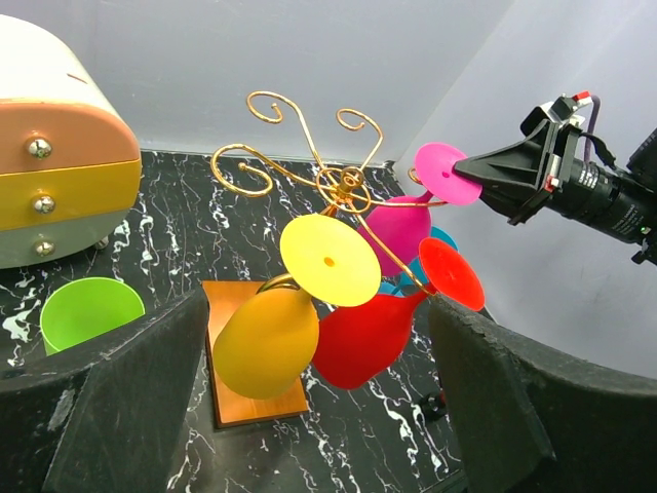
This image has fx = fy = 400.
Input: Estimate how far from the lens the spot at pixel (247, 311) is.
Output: It's about 32.5 cm away.
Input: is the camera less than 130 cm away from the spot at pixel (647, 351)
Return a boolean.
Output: true
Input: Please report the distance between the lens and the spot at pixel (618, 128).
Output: Close to 70.1 cm.
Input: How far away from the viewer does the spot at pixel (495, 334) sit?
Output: The spot at pixel (495, 334) sits about 10.0 cm away.
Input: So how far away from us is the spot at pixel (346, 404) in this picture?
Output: About 59.4 cm.
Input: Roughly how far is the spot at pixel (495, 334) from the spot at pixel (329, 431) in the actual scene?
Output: 50.9 cm
